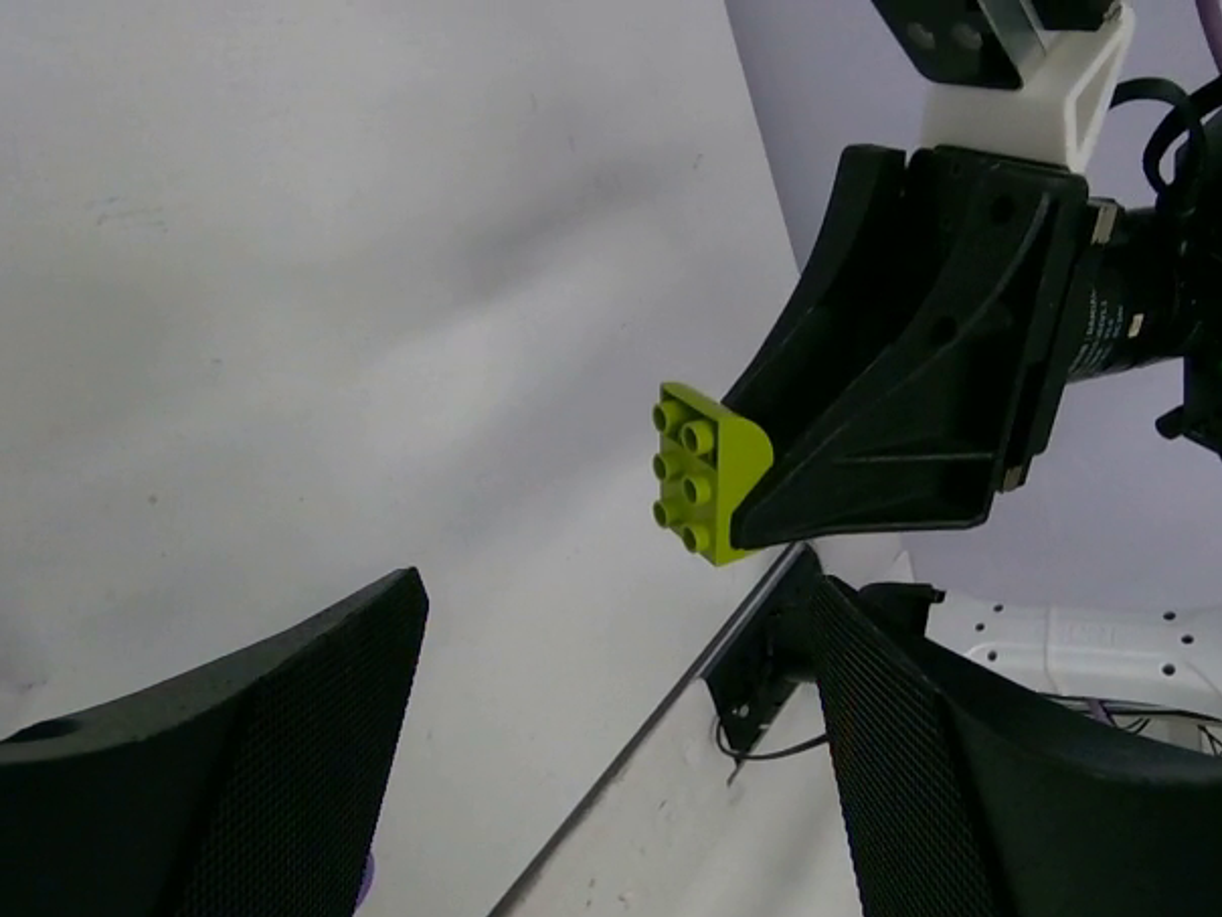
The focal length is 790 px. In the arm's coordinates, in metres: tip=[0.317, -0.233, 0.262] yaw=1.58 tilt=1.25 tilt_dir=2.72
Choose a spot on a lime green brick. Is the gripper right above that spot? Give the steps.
Lime green brick: at (717, 454)
Where the gripper would land: (134, 594)
Offset right in the image: about 0.062 m
Offset up in the image: about 0.037 m
Image right, in the arm's axes = (cos(yaw), sin(yaw)) = (cos(1.58), sin(1.58)) = (-0.009, 1.000)
Image up, in the arm's axes = (-sin(yaw), cos(yaw)) = (-1.000, -0.009)
Move = offset right * image right + offset up * image up = 0.062 * (-0.009, 1.000) + 0.037 * (-1.000, -0.009) = (-0.038, 0.062) m
Target = tip + move = (0.317, -0.233) + (-0.038, 0.062) = (0.279, -0.171) m
Distance to move = sqrt((-0.038)^2 + 0.062^2) = 0.073 m
Lined up (within 0.02 m)? 0.073 >= 0.02, so no
